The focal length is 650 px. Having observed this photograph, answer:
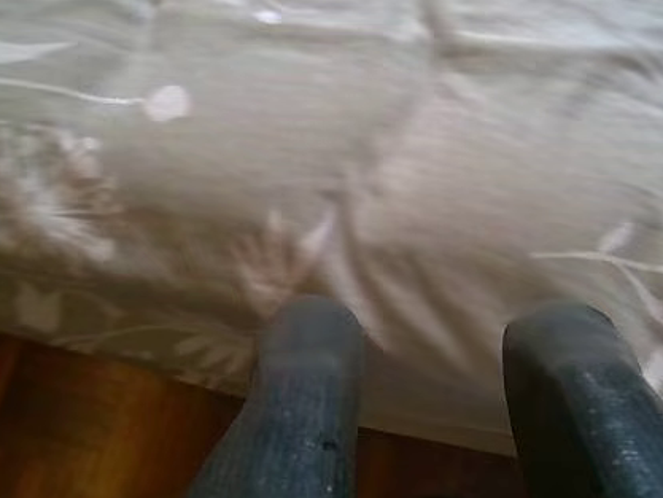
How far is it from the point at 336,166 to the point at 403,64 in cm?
6.2

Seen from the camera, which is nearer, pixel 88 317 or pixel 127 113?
pixel 127 113

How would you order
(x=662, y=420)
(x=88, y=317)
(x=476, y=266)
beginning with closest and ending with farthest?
(x=662, y=420)
(x=476, y=266)
(x=88, y=317)

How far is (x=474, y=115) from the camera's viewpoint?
310 millimetres

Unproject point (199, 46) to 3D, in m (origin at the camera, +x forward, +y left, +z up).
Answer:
(0.335, 0.066, 0.100)

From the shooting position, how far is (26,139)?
33.4 centimetres

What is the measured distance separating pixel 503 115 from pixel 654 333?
12.5 cm

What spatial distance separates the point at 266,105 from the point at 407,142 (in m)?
0.071

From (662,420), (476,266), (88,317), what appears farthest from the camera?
(88,317)

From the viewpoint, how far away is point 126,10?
0.344 m

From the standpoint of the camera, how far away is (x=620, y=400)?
66 mm

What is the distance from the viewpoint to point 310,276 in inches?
12.13

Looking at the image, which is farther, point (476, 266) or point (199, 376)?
point (199, 376)

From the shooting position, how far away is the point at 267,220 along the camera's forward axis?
1.020 feet

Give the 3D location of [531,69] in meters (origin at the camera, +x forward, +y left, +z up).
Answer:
(0.314, -0.098, 0.088)

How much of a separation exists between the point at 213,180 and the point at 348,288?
8.3 cm

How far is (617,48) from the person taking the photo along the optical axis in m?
0.313

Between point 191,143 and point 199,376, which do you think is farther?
point 199,376

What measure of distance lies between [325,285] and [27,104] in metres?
0.174

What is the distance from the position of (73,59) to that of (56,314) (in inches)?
6.09

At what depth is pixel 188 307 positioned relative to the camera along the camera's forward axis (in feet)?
1.127

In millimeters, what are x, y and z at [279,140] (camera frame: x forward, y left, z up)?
(317, 25, 52)

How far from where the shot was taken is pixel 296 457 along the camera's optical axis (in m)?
0.061
